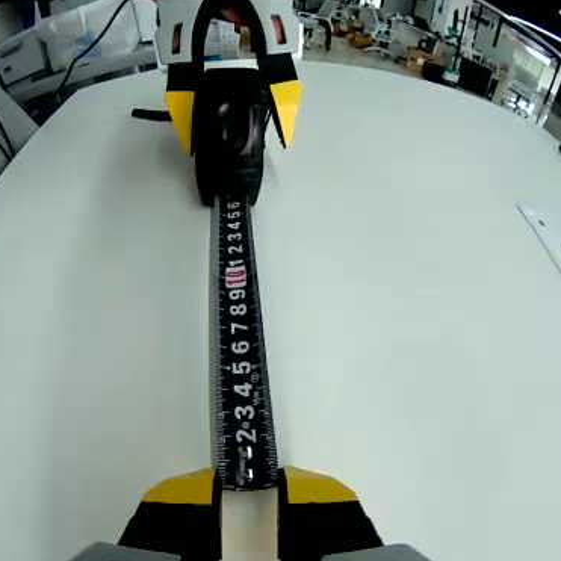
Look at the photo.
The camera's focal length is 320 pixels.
To fit around the tape measure seen at (248, 464), the fingers should spread 2.2 cm.
Along the camera's viewing axis, the tape measure seen at (248, 464) is 11.5 cm out.
